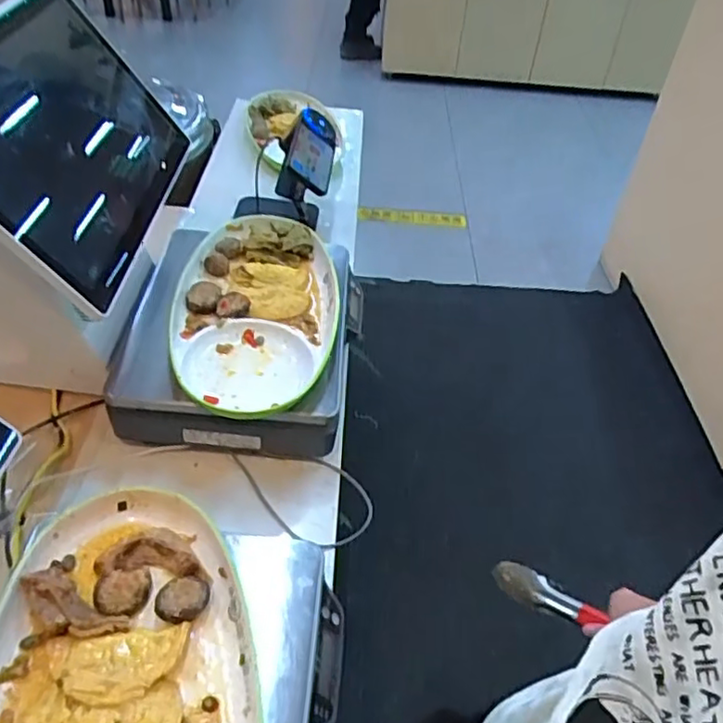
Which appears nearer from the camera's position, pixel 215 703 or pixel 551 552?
pixel 215 703

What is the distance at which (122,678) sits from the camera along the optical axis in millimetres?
456

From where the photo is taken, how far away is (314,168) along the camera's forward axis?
37.89 inches

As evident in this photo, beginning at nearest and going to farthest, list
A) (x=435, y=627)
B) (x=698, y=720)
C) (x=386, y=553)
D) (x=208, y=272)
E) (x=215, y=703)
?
1. (x=698, y=720)
2. (x=215, y=703)
3. (x=208, y=272)
4. (x=435, y=627)
5. (x=386, y=553)

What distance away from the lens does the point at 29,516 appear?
0.663m

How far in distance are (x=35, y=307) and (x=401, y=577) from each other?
1.100 meters

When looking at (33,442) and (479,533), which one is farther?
(479,533)

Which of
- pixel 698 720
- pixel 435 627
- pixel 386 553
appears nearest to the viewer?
pixel 698 720

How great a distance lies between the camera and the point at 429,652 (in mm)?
1391

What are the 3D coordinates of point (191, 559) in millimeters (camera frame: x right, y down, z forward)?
(-139, 162, 524)

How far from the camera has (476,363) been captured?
6.019 feet

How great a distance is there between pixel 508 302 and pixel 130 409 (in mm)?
1503

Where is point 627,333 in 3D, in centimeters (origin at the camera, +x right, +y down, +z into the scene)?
(78.4, -8.3, 189.1)

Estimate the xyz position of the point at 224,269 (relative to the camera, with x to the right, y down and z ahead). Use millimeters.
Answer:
(-177, -119, 829)

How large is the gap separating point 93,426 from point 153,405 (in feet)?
0.362

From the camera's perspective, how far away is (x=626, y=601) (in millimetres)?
624

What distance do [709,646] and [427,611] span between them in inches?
50.11

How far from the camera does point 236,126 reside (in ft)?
3.924

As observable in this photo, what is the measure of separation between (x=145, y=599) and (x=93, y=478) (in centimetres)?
23.5

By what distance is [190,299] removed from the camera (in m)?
0.756

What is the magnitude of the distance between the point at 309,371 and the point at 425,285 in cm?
144.5

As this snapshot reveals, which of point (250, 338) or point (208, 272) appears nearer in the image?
point (250, 338)

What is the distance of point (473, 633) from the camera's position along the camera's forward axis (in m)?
1.426
